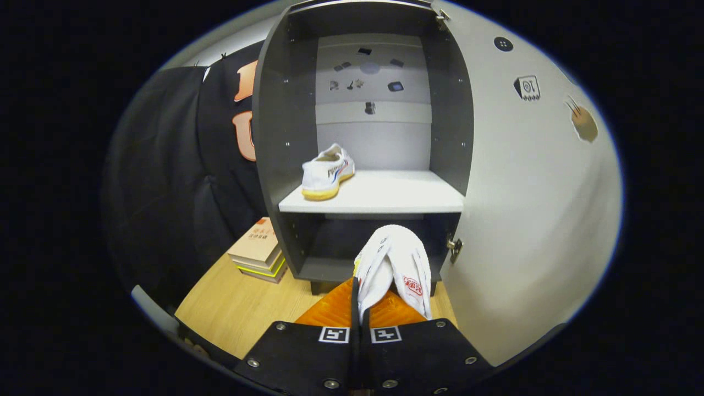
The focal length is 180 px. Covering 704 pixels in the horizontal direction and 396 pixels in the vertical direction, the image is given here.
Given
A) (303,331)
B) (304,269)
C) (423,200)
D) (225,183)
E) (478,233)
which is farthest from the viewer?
(225,183)

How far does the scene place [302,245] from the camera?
0.404m

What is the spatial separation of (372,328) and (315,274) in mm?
323

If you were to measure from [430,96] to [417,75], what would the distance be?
93 millimetres

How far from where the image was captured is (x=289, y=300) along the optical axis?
392mm

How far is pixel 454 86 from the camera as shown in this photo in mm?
249

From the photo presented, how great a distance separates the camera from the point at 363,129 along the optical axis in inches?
18.79

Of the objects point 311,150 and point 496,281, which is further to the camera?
point 311,150

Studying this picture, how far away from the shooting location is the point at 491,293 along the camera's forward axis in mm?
153

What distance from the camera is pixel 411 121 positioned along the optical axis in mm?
451

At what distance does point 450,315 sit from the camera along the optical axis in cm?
31.4

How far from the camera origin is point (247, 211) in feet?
2.924

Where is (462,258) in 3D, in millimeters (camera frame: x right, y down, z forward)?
(177, 103, 252)

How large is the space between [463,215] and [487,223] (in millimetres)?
68

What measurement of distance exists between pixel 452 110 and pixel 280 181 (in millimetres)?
392

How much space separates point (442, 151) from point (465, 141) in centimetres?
12.6

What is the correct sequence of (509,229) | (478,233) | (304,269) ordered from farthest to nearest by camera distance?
(304,269)
(478,233)
(509,229)

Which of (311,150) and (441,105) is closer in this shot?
(441,105)

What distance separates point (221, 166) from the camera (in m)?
0.765

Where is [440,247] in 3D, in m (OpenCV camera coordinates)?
(0.193, 0.111, 0.374)

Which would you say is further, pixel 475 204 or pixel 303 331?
pixel 475 204

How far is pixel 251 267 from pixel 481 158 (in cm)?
61.9

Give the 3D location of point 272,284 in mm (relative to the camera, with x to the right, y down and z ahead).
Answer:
(-252, 270, 448)
